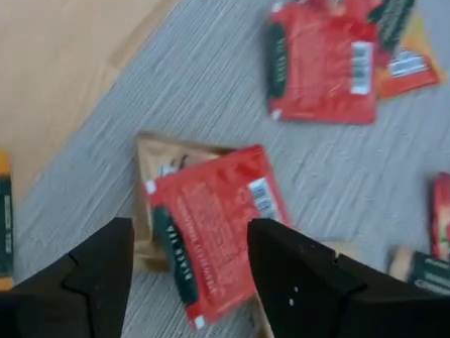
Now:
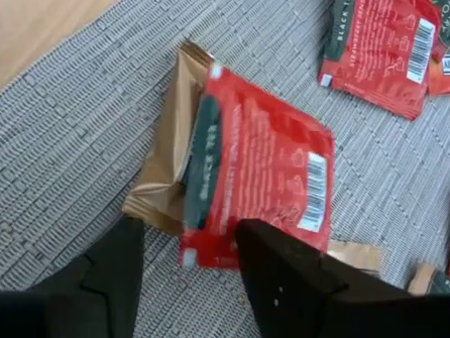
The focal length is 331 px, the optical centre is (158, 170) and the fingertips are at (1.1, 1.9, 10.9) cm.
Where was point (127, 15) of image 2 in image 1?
[105, 112]
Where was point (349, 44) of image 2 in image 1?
[290, 82]
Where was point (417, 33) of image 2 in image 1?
[353, 55]
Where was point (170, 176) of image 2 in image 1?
[148, 233]
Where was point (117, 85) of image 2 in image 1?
[106, 164]
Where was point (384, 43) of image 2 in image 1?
[323, 71]
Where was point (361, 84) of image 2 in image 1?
[310, 109]
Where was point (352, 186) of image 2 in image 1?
[318, 194]
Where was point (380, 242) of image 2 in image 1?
[355, 236]
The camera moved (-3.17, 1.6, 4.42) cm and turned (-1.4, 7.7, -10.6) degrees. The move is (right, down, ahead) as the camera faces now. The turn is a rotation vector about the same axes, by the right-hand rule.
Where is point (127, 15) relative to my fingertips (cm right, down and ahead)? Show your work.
In image 1: (105, 112)
Lens distortion: small
With the camera's turn undone = (105, 112) rotated by (1.4, -7.7, 10.6) degrees = (71, 89)
Disparity in y = 89 - 15 = 74 px
Pixels from centre = 89 - 170 = -81 px
Depth = (focal length × move down - pixels from centre × move ahead) / disparity = (331 × 1.6 - (-81) × 4.42) / 74 = (529.6 - (-358.02)) / 74 = 887.62 / 74 = 12.0 cm
Right of the camera = (x - centre x) × depth / focal length = (127 - 158) × 12.0 / 331 = -1.1 cm
Down from the camera = (y - centre y) × depth / focal length = (15 - 170) × 12.0 / 331 = -5.6 cm
From the fingertips = (right, down, depth) - fingertips = (-1.1, -5.6, 12.0) - (1.1, 1.9, 10.9) = (-2.2, -7.5, 1.1) cm
Between the fingers? no
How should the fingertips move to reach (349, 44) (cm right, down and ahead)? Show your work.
In image 1: (290, 82)
Lens distortion: small
With the camera's turn undone = (290, 82) rotated by (1.4, -7.7, 10.6) degrees = (255, 98)
Disparity in x = 255 - 349 = -94 px
Pixels from centre = 255 - 158 = 97 px
Depth = (focal length × move right - pixels from centre × move ahead) / disparity = (331 × (-3.17) - 97 × 4.42) / (-94) = (-1049.27 - 428.74) / (-94) = -1478.01 / (-94) = 15.7 cm
Right of the camera = (x - centre x) × depth / focal length = (349 - 158) × 15.7 / 331 = 9.1 cm
Down from the camera = (y - centre y) × depth / focal length = (44 - 170) × 15.7 / 331 = -6.0 cm
From the fingertips = (right, down, depth) - fingertips = (9.1, -6.0, 15.7) - (1.1, 1.9, 10.9) = (8.0, -7.9, 4.8) cm
Between the fingers? no
